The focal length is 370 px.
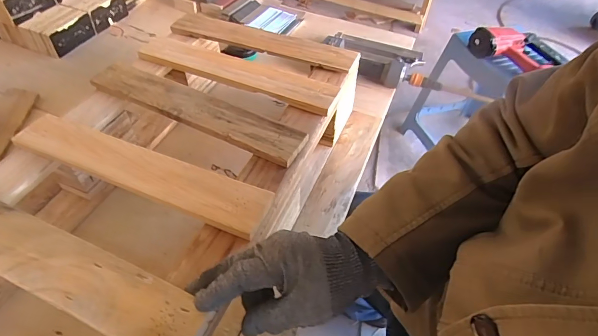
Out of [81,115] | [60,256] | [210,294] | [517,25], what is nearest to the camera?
[210,294]

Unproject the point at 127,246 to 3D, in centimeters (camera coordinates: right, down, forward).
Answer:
(-24.3, 11.1, 52.4)

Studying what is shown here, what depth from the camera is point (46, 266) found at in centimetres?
35.3

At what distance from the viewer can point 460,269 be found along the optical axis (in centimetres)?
29.6

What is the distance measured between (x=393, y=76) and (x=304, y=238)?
547 mm

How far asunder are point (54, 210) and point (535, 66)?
1295mm

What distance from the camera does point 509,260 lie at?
0.273m

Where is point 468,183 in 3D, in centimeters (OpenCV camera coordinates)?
(15.9, 1.5, 35.9)

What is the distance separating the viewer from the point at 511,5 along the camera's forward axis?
2.443 metres

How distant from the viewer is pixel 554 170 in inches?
10.49

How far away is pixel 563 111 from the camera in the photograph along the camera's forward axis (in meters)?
0.304

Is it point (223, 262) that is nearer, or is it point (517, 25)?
point (223, 262)

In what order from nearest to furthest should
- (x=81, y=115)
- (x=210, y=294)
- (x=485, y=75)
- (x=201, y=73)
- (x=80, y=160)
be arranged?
(x=210, y=294) → (x=80, y=160) → (x=81, y=115) → (x=201, y=73) → (x=485, y=75)

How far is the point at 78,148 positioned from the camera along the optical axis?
1.511 ft

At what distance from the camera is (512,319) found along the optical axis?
226 millimetres

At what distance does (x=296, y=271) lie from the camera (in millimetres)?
323

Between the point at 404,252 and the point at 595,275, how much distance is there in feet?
0.455

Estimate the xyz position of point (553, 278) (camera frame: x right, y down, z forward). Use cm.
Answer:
(16.2, 7.1, 24.9)

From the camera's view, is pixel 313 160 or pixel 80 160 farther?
pixel 313 160

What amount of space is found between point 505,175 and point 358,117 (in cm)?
37.9

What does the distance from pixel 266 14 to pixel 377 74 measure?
35.1cm

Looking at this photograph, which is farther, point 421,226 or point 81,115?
point 81,115

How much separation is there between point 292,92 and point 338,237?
0.266m
